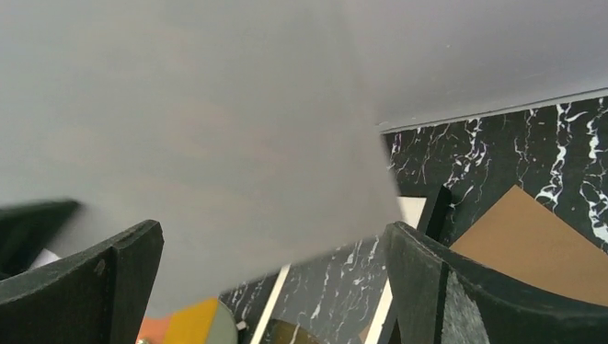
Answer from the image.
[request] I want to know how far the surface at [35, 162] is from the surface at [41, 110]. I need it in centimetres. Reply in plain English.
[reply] Estimated: 4.6 centimeters.
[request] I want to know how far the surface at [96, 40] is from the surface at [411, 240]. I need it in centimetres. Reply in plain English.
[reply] Estimated: 22.0 centimeters.
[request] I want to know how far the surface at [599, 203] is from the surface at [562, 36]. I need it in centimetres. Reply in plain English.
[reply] Estimated: 19.2 centimeters.
